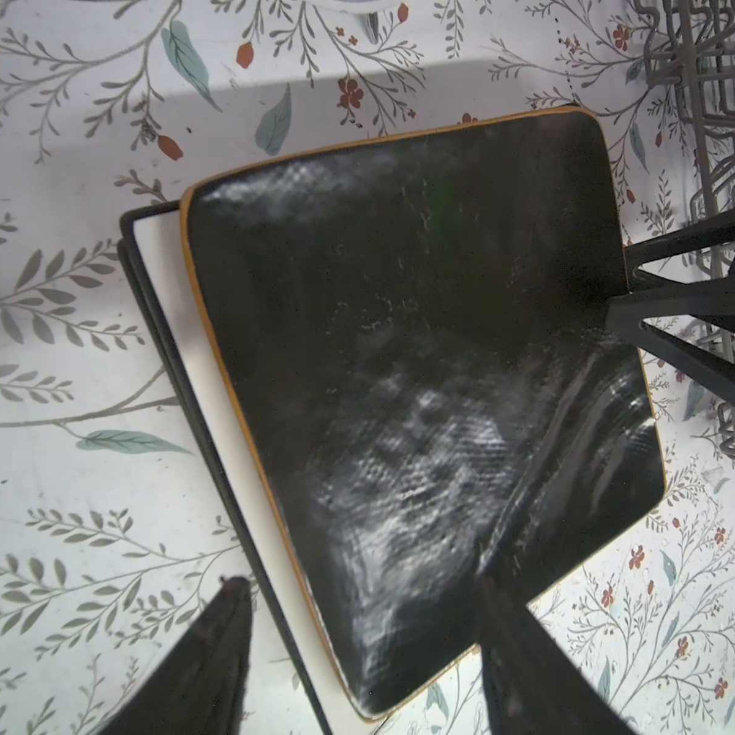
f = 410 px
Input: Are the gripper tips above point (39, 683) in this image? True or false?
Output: True.
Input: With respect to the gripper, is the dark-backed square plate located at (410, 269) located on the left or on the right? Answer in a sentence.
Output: To grasp the dark-backed square plate located at (410, 269), the jaws have to slide right.
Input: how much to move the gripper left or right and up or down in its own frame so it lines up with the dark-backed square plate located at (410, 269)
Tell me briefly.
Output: Move 1.9 centimeters right and 4.6 centimeters up.
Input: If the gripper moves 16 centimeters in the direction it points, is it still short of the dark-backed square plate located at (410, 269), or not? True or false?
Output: False
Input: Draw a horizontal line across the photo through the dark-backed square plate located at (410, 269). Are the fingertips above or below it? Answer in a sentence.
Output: The fingertips appear below the dark-backed square plate located at (410, 269) in the photo.
